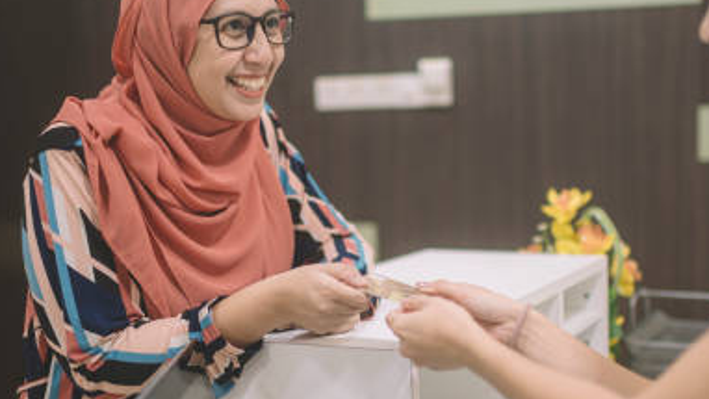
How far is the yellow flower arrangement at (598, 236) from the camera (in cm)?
206.2
